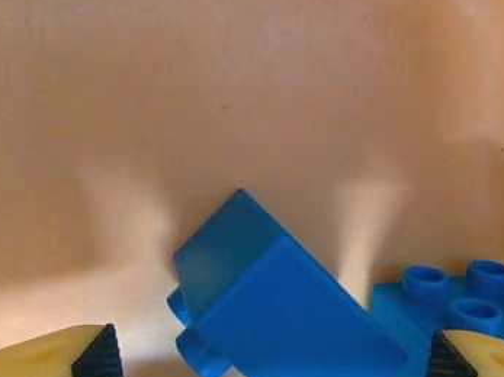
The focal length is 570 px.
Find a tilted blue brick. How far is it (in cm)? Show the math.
Pixel: (281, 325)
Edge pixels: (234, 367), (327, 272)
Apparent size = sqrt((327 - 234)^2 + (367 - 272)^2) = 133 px
Physical size ≈ 2.0 cm
Depth = focal length * physical size / apparent size = 570 * 2.0 / 133 = 8.6 cm
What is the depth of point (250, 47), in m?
0.107
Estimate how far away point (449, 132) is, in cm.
12.1
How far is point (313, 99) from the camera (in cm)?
11.2
